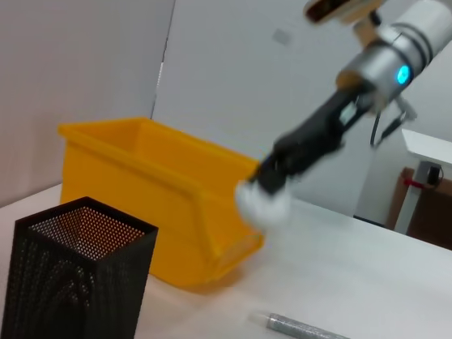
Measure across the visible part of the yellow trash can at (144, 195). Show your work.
True size ≈ 23.8 cm
Edge pixels: (64, 164), (263, 241)
Apparent size = √((263 - 64)² + (241 - 164)²) = 213 px
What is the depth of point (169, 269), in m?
0.510
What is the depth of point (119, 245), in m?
0.399
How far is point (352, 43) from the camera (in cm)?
82.3
